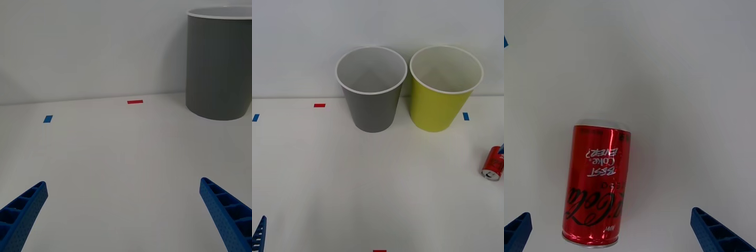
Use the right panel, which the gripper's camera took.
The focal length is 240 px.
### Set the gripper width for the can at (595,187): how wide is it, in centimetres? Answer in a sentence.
The estimated width of the can at (595,187) is 4.9 centimetres.

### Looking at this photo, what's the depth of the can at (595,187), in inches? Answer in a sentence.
Seen from the camera, the can at (595,187) lies at a depth of 7.5 inches.

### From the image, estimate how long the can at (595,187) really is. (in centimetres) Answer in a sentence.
In real life, the can at (595,187) is about 12.0 centimetres long.

